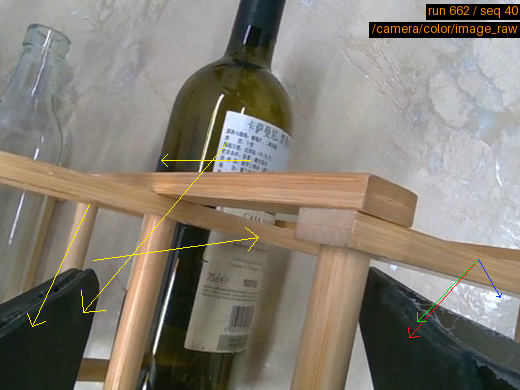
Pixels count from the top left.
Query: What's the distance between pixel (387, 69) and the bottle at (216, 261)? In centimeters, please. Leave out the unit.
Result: 21.5
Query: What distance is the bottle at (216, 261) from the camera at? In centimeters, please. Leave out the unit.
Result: 22.8
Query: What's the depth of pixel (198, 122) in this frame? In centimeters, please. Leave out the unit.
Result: 24.7
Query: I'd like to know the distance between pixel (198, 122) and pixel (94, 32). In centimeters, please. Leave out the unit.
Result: 20.7
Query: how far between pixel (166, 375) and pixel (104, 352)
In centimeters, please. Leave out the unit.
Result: 15.0
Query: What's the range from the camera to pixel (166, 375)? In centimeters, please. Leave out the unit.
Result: 22.1
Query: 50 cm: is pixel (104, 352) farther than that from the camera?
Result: no
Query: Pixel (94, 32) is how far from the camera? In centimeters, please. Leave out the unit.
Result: 39.1
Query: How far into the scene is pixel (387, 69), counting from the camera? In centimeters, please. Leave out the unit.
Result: 35.3
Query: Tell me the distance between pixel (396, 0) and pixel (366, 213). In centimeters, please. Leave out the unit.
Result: 30.8
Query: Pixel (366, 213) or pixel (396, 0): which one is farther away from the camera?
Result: pixel (396, 0)
